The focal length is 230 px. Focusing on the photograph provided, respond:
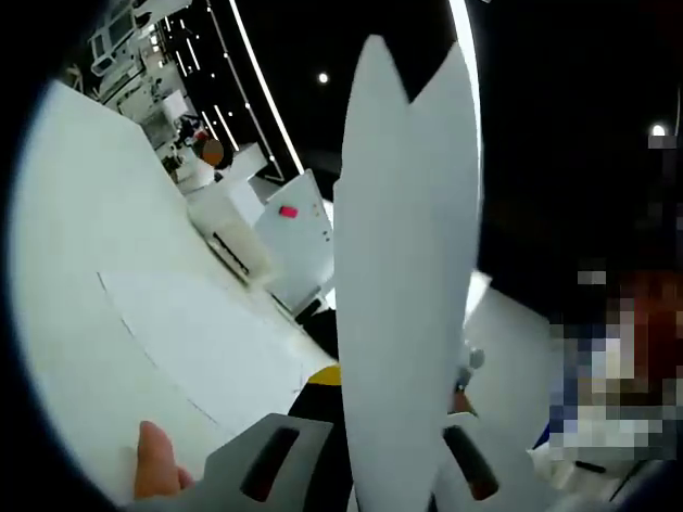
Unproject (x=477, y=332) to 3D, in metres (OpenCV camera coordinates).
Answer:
(1.484, 0.853, 2.109)

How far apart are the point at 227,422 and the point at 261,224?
1115 mm

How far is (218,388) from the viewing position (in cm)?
13.9

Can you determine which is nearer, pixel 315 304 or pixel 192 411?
pixel 192 411

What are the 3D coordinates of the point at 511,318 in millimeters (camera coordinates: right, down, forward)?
(1989, 743, 2076)

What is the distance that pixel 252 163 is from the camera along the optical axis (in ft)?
14.183

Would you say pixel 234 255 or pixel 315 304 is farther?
pixel 315 304

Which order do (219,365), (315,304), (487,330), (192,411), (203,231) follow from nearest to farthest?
(192,411) → (219,365) → (203,231) → (315,304) → (487,330)

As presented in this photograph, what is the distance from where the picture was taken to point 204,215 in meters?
0.616

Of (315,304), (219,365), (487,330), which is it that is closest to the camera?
(219,365)

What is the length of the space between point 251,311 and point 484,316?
2593 millimetres

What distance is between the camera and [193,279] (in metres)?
0.293

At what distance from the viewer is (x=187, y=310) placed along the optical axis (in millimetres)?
199

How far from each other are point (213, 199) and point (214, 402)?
0.628m

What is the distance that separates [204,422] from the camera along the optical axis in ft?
0.298

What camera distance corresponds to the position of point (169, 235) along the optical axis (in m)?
0.309

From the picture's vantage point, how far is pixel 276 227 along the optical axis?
1.216 metres

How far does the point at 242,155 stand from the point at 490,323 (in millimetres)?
5127

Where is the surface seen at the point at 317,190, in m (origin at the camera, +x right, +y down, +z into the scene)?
(-0.142, -0.381, 1.292)

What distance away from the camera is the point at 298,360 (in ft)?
1.635

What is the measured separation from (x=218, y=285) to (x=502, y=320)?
2.779 m

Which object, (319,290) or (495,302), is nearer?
(319,290)

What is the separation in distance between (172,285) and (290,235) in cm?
113.2
